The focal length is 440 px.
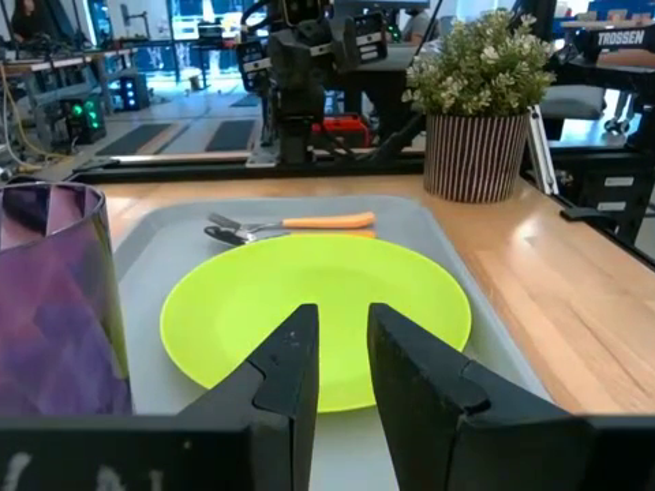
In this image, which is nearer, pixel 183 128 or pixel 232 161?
pixel 232 161

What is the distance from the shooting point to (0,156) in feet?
12.94

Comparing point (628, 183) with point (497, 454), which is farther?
point (628, 183)

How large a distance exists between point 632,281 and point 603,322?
78 millimetres

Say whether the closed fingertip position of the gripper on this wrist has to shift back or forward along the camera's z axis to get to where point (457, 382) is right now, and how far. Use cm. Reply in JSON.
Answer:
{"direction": "back", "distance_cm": 4.3}

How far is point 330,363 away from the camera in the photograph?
0.32 meters

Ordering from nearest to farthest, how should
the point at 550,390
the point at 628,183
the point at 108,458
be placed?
1. the point at 108,458
2. the point at 550,390
3. the point at 628,183

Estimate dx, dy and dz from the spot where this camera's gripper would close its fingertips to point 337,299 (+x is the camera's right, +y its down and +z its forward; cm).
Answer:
(0.4, 2.6, 27.0)

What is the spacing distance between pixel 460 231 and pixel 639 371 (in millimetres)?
236

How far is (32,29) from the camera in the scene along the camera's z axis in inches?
171.19

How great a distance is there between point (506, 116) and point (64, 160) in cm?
462.9

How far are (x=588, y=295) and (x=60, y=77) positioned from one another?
18.668ft

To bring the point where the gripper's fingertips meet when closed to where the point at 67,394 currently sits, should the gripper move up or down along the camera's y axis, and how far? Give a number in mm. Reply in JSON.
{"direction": "down", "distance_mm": 41}

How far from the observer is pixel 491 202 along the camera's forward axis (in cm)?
58.4

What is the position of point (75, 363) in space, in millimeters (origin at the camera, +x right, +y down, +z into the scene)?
(-103, 48, 174)

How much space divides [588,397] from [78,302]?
0.979 feet

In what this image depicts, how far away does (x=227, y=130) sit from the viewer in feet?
15.78

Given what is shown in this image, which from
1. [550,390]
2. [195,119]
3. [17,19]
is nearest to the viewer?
[550,390]

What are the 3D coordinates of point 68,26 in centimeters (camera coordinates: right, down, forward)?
(-282.9, -239.7, 466.7)

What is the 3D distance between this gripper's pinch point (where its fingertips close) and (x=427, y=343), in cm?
3.2

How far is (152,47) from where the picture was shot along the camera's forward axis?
536.8 cm

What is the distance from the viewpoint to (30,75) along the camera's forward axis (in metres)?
4.29

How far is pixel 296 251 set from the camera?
44.2 cm

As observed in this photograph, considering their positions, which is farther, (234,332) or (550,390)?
(234,332)

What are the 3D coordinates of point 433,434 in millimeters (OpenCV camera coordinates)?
(16, 29, 67)

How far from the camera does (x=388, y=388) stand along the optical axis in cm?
8.8

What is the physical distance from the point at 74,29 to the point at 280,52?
549.1 cm
